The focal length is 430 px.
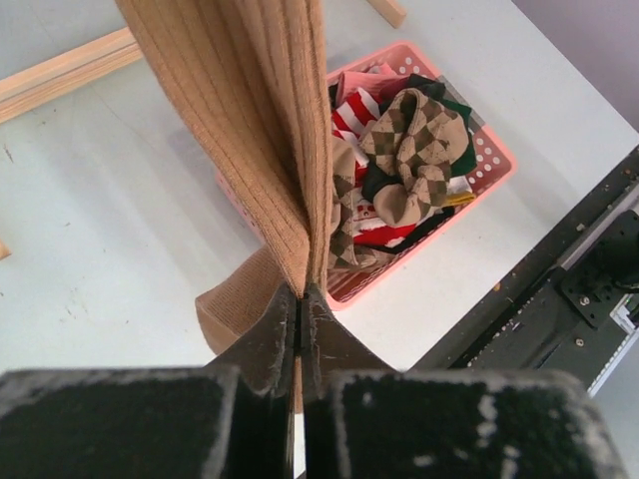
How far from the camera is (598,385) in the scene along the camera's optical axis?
519mm

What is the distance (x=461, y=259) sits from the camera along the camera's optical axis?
53.5cm

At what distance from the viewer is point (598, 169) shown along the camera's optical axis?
2.165 feet

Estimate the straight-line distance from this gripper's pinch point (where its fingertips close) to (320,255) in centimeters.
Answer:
1.9

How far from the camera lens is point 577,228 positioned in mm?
610

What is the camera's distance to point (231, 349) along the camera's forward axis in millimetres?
88

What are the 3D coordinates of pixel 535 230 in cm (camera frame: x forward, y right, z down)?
(58.5, 29.0, -1.3)

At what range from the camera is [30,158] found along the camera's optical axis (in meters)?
0.435

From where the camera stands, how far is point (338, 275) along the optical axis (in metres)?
0.446

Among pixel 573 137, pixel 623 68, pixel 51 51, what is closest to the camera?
pixel 51 51

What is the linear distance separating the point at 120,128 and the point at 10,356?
257 millimetres

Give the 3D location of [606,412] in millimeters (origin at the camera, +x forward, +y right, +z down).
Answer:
(514, 339, 205)

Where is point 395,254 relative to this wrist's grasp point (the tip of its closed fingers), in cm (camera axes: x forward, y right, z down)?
(29.3, 8.4, -0.2)

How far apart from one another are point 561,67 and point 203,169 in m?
0.616

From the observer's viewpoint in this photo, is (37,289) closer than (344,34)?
Yes

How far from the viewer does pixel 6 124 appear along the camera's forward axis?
44.0cm

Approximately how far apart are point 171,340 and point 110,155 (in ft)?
0.702

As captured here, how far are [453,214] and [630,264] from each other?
0.260 m

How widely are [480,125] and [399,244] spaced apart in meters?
0.180

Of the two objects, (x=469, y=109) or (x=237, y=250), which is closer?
(x=237, y=250)

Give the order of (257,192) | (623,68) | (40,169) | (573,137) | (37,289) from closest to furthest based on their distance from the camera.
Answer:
(257,192), (37,289), (40,169), (573,137), (623,68)

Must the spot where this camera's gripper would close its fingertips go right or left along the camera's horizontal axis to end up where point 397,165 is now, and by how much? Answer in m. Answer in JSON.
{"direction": "right", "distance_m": 0.085}

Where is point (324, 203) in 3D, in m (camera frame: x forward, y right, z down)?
(0.127, 0.001, -0.011)

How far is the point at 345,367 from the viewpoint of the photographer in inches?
3.09

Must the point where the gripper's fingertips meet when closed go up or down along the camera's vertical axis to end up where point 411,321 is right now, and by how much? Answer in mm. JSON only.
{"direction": "down", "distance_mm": 75}

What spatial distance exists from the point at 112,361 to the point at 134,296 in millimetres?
63

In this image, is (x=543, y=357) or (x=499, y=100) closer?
(x=543, y=357)
